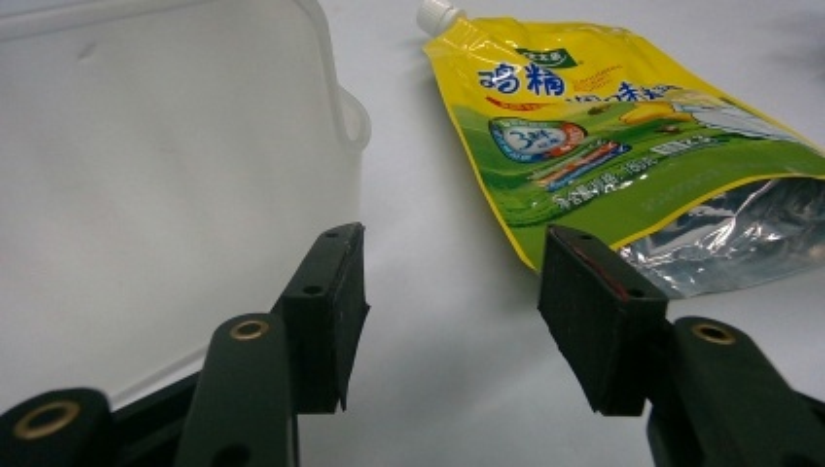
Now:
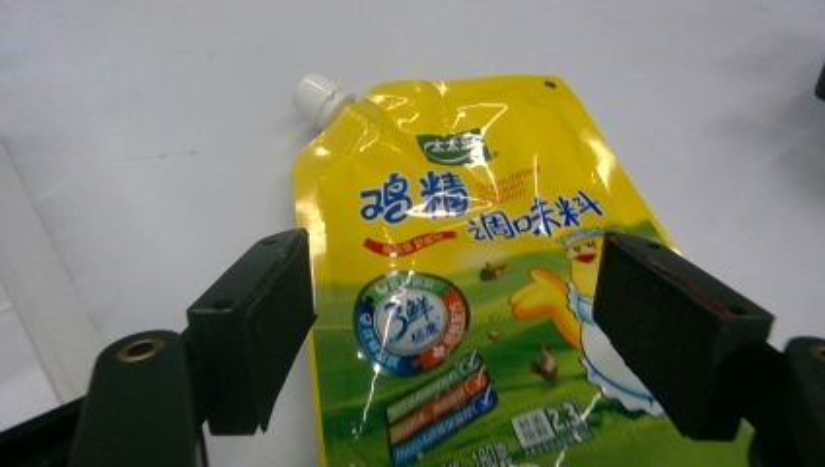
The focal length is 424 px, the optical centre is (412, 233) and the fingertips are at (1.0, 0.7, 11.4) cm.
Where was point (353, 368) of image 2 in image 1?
[496, 154]
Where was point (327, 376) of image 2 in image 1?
[479, 153]
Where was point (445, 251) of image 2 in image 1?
[552, 109]
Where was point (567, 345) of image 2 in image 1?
[682, 121]
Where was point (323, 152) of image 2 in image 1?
[446, 43]
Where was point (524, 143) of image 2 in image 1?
[604, 56]
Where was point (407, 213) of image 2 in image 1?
[516, 88]
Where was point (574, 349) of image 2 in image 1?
[690, 121]
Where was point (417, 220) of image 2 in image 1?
[524, 94]
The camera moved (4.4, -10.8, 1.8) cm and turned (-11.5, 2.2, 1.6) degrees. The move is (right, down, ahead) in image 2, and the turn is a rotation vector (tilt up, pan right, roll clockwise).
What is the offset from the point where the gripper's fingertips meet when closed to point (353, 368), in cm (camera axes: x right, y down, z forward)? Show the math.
Match in image 1: (496, 154)
Lens distortion: small
Corrected for the turn = (496, 154) rotated by (11.5, -2.2, -1.6) degrees = (480, 60)
Shift in y = 60 - 368 = -308 px
Pixels from centre = 60 - 233 = -173 px
Depth = (focal length · move down - pixels from centre · move ahead) / shift = (424 · (-10.8) - (-173) · 1.8) / (-308) = (-4579.2 - (-311.4)) / (-308) = -4267.8 / (-308) = 13.9 cm
Right of the camera = (x - centre x) · depth / focal length = (353 - 412) · 13.9 / 424 = -1.9 cm
Down from the camera = (y - centre y) · depth / focal length = (368 - 233) · 13.9 / 424 = 4.4 cm
From the fingertips = (right, down, depth) - fingertips = (-1.9, 4.4, 13.9) - (1.0, 0.7, 11.4) = (-2.9, 3.7, 2.5) cm
Between the fingers? no
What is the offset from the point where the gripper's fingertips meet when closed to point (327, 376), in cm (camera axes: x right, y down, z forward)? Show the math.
Match in image 1: (479, 153)
Lens distortion: small
Corrected for the turn = (479, 153) rotated by (11.5, -2.2, -1.6) degrees = (462, 59)
Shift in y = 59 - 376 = -317 px
Pixels from centre = 59 - 233 = -174 px
Depth = (focal length · move down - pixels from centre · move ahead) / shift = (424 · (-10.8) - (-174) · 1.8) / (-317) = (-4579.2 - (-313.2)) / (-317) = -4266 / (-317) = 13.5 cm
Right of the camera = (x - centre x) · depth / focal length = (327 - 412) · 13.5 / 424 = -2.7 cm
Down from the camera = (y - centre y) · depth / focal length = (376 - 233) · 13.5 / 424 = 4.6 cm
From the fingertips = (right, down, depth) - fingertips = (-2.7, 4.6, 13.5) - (1.0, 0.7, 11.4) = (-3.7, 3.9, 2.1) cm
Between the fingers? no
